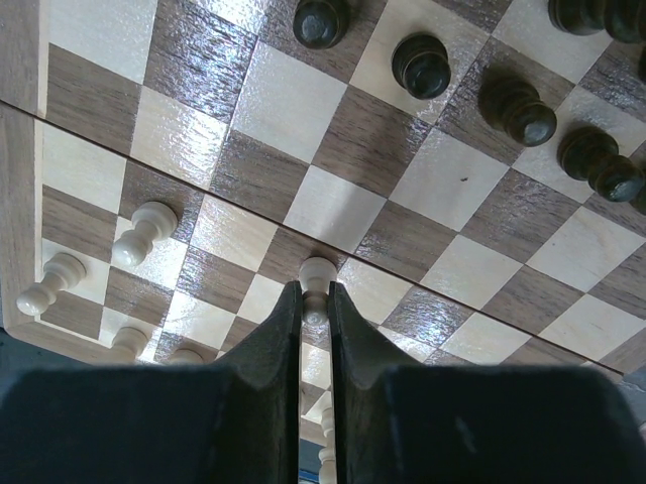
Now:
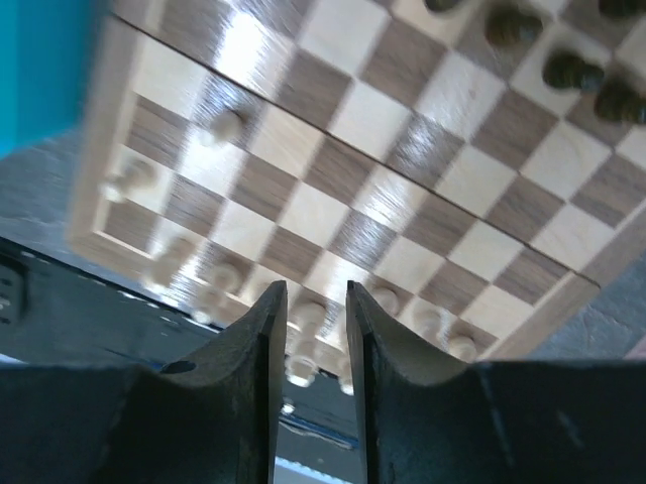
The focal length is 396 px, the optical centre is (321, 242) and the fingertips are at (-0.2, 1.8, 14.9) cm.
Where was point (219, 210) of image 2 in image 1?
[169, 301]
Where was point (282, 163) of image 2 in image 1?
[230, 256]
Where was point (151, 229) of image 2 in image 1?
[97, 318]
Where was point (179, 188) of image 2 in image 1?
[118, 280]
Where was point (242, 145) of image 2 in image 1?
[181, 238]
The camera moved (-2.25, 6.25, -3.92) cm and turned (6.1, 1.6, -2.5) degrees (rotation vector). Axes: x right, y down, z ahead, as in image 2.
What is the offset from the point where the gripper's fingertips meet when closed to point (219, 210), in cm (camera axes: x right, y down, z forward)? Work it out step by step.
Same point in image 1: (169, 301)
Lens distortion: small
Without the rotation = (169, 301) rotated by (-6.1, -1.6, 2.5) degrees = (149, 339)
Parallax in y = 339 − 210 = 129 px
Pixels from centre = 339 − 242 = 97 px
Depth = (focal length × move down − pixels from centre × move ahead) / parallax = (396 × 6.25 − 97 × (-3.92)) / 129 = (2475 − (-380.24)) / 129 = 2855.24 / 129 = 22.1 cm
Right of the camera = (x − centre x) × depth / focal length = (219 − 321) × 22.1 / 396 = -5.7 cm
Down from the camera = (y − centre y) × depth / focal length = (210 − 242) × 22.1 / 396 = -1.8 cm
From the fingertips = (right, down, depth) − fingertips = (-5.7, -1.8, 22.1) − (-0.2, 1.8, 14.9) = (-5.5, -3.6, 7.2) cm
Would the fingertips close on that exact spot? no
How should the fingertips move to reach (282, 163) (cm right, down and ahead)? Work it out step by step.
Same point in image 1: (230, 256)
Lens distortion: small
Without the rotation = (230, 256) rotated by (-6.1, -1.6, 2.5) degrees = (216, 294)
Parallax in y = 294 − 163 = 131 px
Pixels from centre = 294 − 242 = 52 px
Depth = (focal length × move down − pixels from centre × move ahead) / parallax = (396 × 6.25 − 52 × (-3.92)) / 131 = (2475 − (-203.84)) / 131 = 2678.84 / 131 = 20.4 cm
Right of the camera = (x − centre x) × depth / focal length = (282 − 321) × 20.4 / 396 = -2.0 cm
Down from the camera = (y − centre y) × depth / focal length = (163 − 242) × 20.4 / 396 = -4.1 cm
From the fingertips = (right, down, depth) − fingertips = (-2.0, -4.1, 20.4) − (-0.2, 1.8, 14.9) = (-1.8, -5.9, 5.5) cm
Would the fingertips close on that exact spot? no
